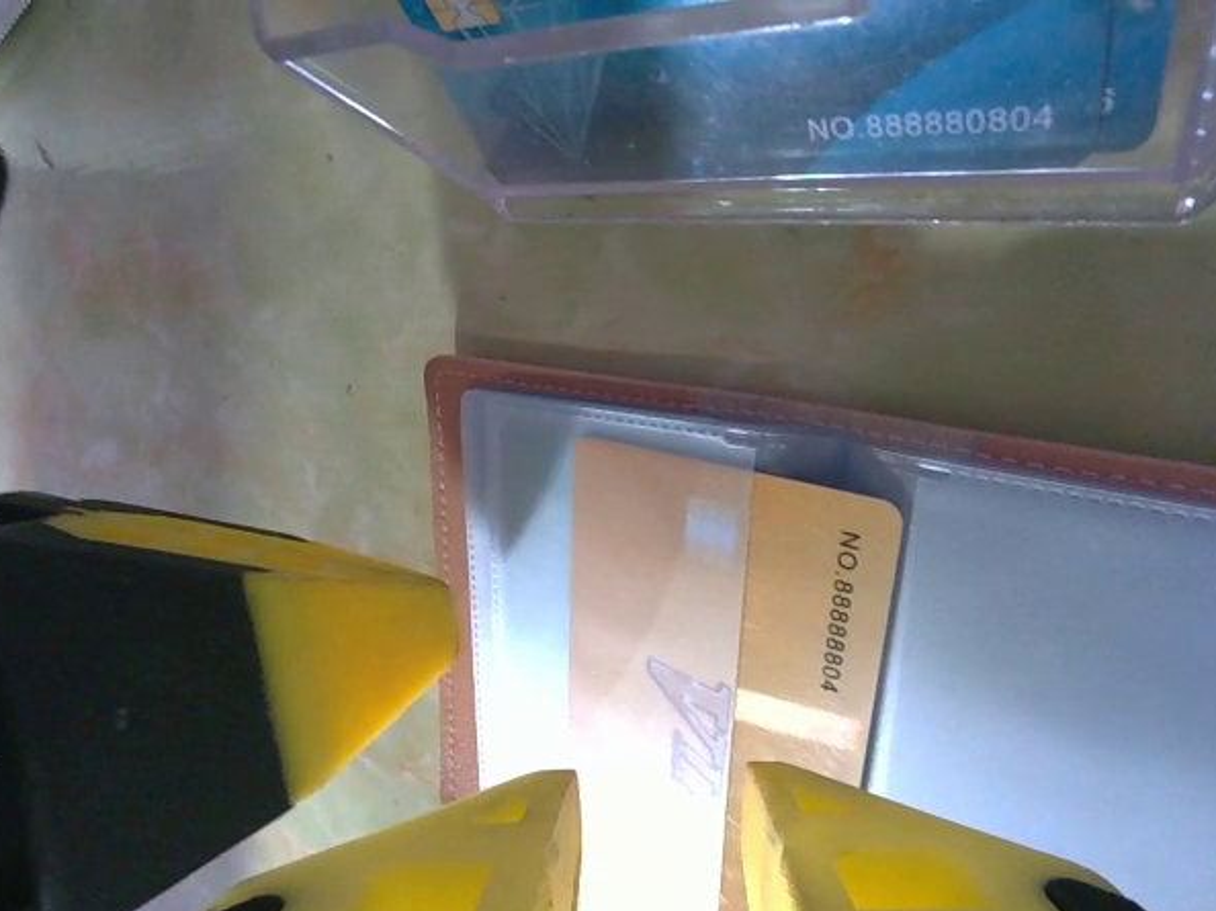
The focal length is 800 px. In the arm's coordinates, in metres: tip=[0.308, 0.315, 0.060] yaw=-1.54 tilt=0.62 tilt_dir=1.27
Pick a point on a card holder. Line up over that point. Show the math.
Card holder: pixel (529, 615)
Where the gripper would land: (782, 690)
Gap right in the picture ≈ -0.051 m
Gap up in the picture ≈ 0.001 m
Picture right, in the arm's axes = (cos(yaw), sin(yaw)) = (cos(-1.54), sin(-1.54)) = (0.031, -1.000)
Picture up, in the arm's axes = (-sin(yaw), cos(yaw)) = (1.000, 0.031)
Move = gap right · picture right + gap up · picture up = -0.051 · (0.031, -1.000) + 0.001 · (1.000, 0.031) = (-0.001, 0.051) m
Goal = tip + move = (0.308, 0.315) + (-0.001, 0.051) = (0.307, 0.366) m
Distance to move = √((-0.001)² + 0.051²) = 0.051 m
Lined up already (within 0.02 m)? 0.051 ≥ 0.02, so no
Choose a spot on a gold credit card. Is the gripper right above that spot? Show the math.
Gold credit card: pixel (805, 615)
Where the gripper would land: (782, 690)
Gap right in the picture ≈ 0.003 m
Gap up in the picture ≈ 0.012 m
Picture right, in the arm's axes = (cos(yaw), sin(yaw)) = (cos(-1.54), sin(-1.54)) = (0.031, -1.000)
Picture up, in the arm's axes = (-sin(yaw), cos(yaw)) = (1.000, 0.031)
Move = gap right · picture right + gap up · picture up = 0.003 · (0.031, -1.000) + 0.012 · (1.000, 0.031) = (0.012, -0.003) m
Goal = tip + move = (0.308, 0.315) + (0.012, -0.003) = (0.320, 0.312) m
Distance to move = √(0.012² + (-0.003)²) = 0.012 m
Lined up (within 0.02 m)? 0.012 < 0.02, so yes
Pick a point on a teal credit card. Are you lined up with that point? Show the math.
Teal credit card: pixel (805, 93)
Where the gripper would land: (782, 690)
Gap right in the picture ≈ 0.004 m
Gap up in the picture ≈ 0.080 m
Picture right, in the arm's axes = (cos(yaw), sin(yaw)) = (cos(-1.54), sin(-1.54)) = (0.031, -1.000)
Picture up, in the arm's axes = (-sin(yaw), cos(yaw)) = (1.000, 0.031)
Move = gap right · picture right + gap up · picture up = 0.004 · (0.031, -1.000) + 0.080 · (1.000, 0.031) = (0.080, -0.002) m
Goal = tip + move = (0.308, 0.315) + (0.080, -0.002) = (0.388, 0.313) m
Distance to move = √(0.080² + (-0.002)²) = 0.080 m
Lined up (within 0.02 m)? 0.080 ≥ 0.02, so no
